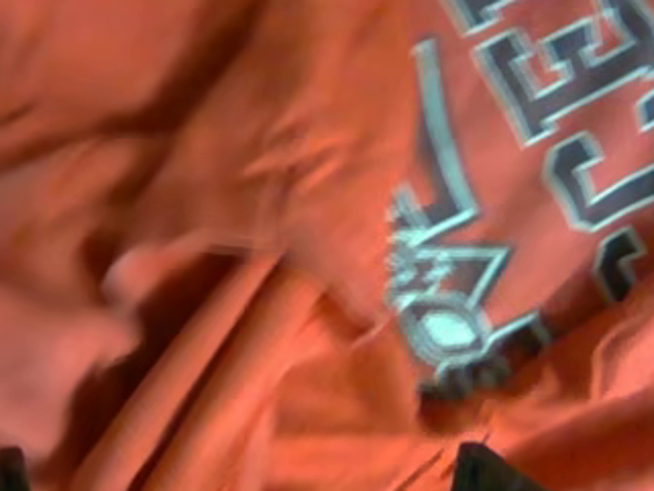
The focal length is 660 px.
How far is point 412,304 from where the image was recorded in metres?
0.205

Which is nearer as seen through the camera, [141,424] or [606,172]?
[141,424]

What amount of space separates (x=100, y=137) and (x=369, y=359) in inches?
4.03

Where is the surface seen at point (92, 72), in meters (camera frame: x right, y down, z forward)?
(-0.068, -0.050, 0.186)

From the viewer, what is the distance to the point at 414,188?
20.3 centimetres

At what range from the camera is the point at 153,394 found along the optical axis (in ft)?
0.599

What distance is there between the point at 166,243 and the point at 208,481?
7.0 cm

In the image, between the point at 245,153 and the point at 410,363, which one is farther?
the point at 410,363

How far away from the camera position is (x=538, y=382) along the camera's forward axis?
0.673ft

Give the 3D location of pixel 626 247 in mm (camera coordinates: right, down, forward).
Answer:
(90, 1, 212)

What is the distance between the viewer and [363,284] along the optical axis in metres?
0.197

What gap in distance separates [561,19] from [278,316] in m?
0.118

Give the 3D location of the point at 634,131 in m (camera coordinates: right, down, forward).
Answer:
(0.090, -0.034, 0.208)

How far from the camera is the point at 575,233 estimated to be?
210 mm

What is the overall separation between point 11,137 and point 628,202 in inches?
7.30

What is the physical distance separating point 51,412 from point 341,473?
9.1 centimetres

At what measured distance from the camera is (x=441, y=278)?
20.6cm

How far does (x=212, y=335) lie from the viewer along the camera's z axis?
183 mm

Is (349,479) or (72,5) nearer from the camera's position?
(72,5)

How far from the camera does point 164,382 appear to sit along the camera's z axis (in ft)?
0.599

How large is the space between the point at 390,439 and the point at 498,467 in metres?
0.121
